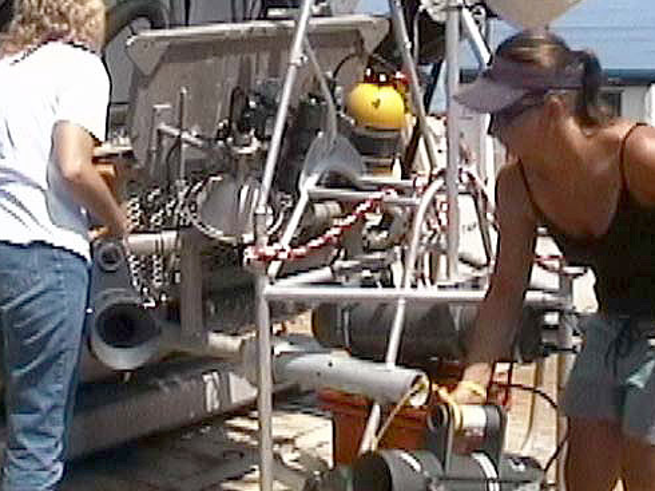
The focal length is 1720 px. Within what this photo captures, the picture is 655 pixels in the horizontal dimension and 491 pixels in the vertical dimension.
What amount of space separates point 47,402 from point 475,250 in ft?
5.34

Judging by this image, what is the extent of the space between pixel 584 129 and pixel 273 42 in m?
1.76

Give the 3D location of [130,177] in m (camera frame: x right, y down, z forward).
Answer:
(-0.56, -0.19, 4.88)

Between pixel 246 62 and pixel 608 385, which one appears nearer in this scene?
pixel 608 385

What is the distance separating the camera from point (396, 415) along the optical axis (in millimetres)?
4310

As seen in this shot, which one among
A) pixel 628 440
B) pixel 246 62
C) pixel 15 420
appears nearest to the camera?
pixel 628 440

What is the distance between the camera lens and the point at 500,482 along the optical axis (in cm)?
378

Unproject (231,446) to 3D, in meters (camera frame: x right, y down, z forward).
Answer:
(-0.33, 0.69, 5.92)

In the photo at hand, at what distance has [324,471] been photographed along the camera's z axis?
459 centimetres

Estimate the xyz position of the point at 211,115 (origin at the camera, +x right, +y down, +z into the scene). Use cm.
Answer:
(-33, -37, 494)

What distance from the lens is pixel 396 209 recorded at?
201 inches

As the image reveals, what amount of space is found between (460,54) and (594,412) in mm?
1665

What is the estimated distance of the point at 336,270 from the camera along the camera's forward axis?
495 centimetres

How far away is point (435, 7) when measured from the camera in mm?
5377

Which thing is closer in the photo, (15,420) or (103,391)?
(15,420)

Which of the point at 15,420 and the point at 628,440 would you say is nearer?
the point at 628,440

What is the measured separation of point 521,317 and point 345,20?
4.88 feet

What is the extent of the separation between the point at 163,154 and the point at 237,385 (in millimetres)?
1431

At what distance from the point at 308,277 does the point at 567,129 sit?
1455mm

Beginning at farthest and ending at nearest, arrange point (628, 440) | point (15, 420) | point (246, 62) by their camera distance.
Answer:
point (246, 62) → point (15, 420) → point (628, 440)

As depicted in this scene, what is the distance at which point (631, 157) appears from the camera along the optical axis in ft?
11.1

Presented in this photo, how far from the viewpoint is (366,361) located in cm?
447

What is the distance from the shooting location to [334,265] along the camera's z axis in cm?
506
